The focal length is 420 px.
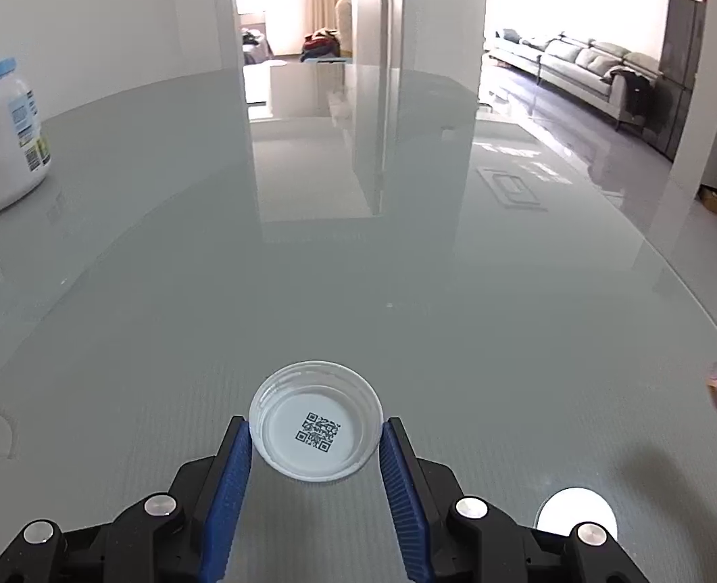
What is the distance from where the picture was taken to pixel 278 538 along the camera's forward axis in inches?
5.07

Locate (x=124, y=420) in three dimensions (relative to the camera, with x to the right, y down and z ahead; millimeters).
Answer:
(-105, 58, 160)

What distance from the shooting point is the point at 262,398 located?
0.123 meters

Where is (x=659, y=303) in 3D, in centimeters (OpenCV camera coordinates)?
(22.0, 0.3, 24.4)

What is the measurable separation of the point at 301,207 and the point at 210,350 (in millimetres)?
144

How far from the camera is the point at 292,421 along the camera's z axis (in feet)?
0.397

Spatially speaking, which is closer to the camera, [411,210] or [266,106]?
[411,210]

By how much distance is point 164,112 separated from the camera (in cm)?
53.0

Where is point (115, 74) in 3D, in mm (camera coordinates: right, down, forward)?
(-884, -847, 1213)

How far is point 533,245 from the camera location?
281 millimetres

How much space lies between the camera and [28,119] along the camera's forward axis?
0.311 meters

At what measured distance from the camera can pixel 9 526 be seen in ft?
0.355

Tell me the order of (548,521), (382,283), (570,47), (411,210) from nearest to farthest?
(548,521) < (382,283) < (411,210) < (570,47)

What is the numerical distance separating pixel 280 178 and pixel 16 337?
242 millimetres

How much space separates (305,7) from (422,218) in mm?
5628

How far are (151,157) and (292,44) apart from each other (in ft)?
17.697

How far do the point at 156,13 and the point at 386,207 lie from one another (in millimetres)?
1742

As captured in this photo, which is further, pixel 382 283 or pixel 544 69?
pixel 544 69

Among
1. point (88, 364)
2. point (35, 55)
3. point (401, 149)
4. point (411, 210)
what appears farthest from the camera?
point (35, 55)

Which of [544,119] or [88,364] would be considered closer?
[88,364]

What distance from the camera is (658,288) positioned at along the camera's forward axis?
0.258 meters

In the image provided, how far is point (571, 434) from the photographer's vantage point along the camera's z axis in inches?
6.55

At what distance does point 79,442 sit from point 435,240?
9.55 inches
